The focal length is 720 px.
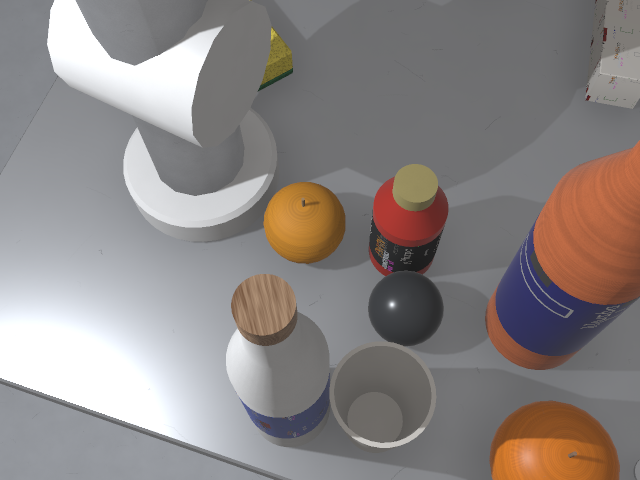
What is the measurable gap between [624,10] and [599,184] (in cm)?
35.4

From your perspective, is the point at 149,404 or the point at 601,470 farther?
the point at 149,404

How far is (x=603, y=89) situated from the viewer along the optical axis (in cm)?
63.2

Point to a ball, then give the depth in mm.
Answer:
(405, 308), 514 mm

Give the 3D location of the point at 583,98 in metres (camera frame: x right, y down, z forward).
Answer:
(0.239, -0.128, 0.652)

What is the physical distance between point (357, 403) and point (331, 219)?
0.14 metres

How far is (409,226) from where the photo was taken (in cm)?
50.4

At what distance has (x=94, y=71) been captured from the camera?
17.41 inches

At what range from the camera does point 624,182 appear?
13.78 inches

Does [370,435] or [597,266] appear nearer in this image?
[597,266]

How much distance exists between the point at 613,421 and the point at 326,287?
0.780ft

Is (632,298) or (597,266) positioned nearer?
(597,266)

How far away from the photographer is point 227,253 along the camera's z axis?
595mm

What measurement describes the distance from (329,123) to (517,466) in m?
0.33

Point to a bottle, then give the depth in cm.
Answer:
(278, 362), 36.8 cm

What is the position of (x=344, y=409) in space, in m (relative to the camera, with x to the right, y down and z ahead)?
(0.017, 0.121, 0.512)

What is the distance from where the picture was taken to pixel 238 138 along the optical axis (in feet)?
1.84

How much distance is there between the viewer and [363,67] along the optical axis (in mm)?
671

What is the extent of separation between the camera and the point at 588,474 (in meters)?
0.45
